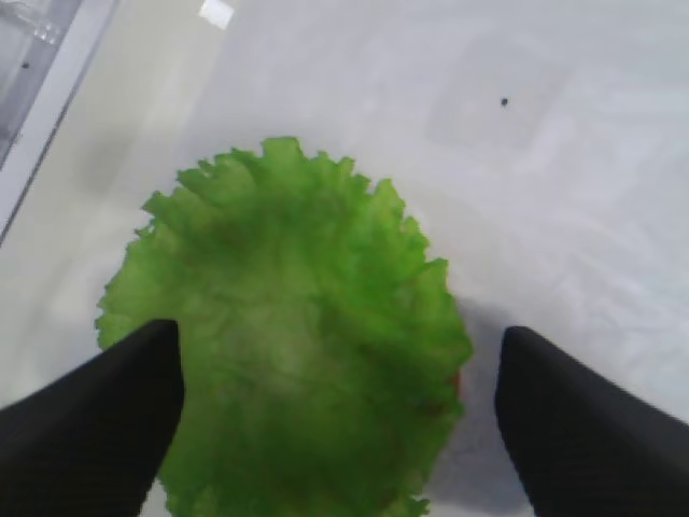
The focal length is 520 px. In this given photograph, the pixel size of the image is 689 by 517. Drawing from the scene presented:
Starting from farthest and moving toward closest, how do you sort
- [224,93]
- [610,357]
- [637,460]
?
[224,93] → [610,357] → [637,460]

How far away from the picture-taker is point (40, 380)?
0.21 metres

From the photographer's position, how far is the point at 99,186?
0.20m

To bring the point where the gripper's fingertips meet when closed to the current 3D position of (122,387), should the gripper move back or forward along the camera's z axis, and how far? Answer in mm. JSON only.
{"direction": "back", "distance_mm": 31}

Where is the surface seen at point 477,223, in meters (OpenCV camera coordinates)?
(0.037, -0.005, 0.149)

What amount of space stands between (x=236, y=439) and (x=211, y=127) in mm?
104

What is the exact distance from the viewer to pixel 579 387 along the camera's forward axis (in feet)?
0.30

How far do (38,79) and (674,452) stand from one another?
9.86 inches

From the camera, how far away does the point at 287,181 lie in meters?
0.15

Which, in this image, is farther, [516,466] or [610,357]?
[610,357]

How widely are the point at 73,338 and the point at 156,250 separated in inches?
2.63

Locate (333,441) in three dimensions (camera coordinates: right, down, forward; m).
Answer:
(-0.004, 0.053, 0.142)

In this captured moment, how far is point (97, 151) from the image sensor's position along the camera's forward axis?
19.1 centimetres

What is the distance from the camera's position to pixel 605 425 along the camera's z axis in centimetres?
7.9

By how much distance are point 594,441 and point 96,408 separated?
0.254 feet

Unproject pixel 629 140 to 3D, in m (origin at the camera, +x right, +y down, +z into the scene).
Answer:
(0.073, -0.026, 0.137)

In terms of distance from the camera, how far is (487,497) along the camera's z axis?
143mm

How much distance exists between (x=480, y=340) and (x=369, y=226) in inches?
1.75

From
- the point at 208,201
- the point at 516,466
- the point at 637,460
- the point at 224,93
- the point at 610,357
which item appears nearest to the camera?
the point at 637,460

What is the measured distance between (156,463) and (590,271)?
0.11 m

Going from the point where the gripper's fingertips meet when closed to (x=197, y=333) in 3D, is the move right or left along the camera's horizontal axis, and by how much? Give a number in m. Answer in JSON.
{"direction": "left", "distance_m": 0.045}

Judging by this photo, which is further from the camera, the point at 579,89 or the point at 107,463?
the point at 579,89

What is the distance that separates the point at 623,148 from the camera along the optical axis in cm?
13.8

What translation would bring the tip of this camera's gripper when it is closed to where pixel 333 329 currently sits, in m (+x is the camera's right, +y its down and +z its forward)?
(-0.004, -0.001, 0.022)

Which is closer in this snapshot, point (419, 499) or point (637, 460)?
point (637, 460)

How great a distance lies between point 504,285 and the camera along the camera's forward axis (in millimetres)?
146

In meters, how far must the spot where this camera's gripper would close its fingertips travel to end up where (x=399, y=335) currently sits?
0.02
